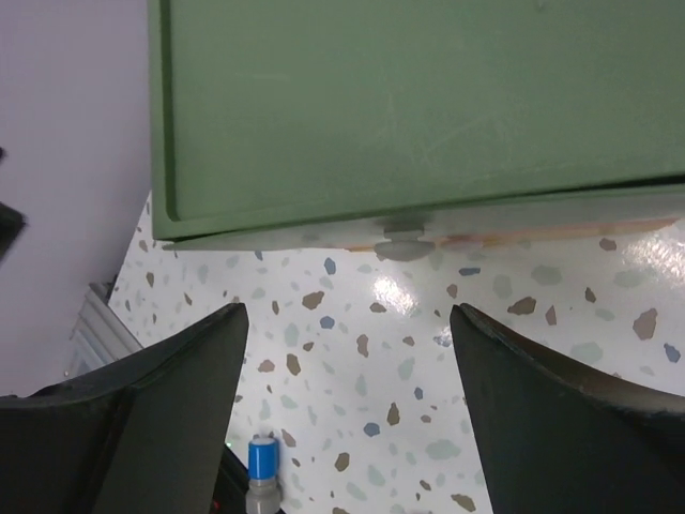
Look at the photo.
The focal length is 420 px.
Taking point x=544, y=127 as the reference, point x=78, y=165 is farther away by 37.5 centimetres.
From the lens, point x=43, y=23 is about 38.2 centimetres away.
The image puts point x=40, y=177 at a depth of 44.8 centimetres.
